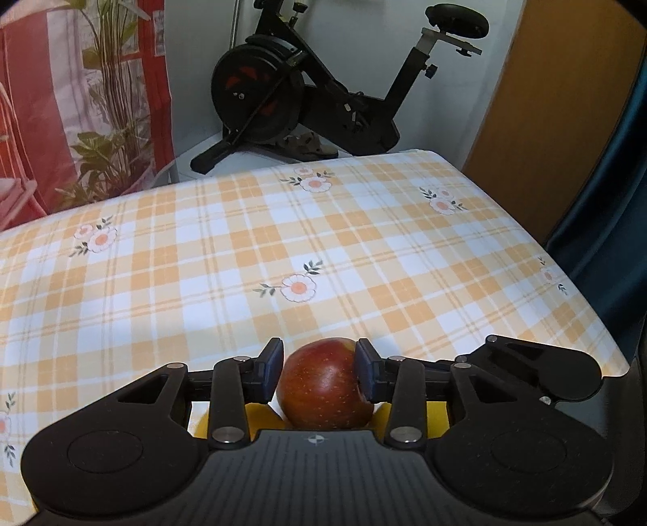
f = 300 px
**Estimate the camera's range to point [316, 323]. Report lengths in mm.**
244 mm.

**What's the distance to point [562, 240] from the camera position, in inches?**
I'd say 25.0 in.

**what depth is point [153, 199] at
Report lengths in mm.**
Around 326 mm.

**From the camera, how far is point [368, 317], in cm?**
It's roughly 25.4 cm from the lens.

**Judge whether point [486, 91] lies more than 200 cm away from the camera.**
no

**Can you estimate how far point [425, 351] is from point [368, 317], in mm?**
About 57 mm, straight-line.

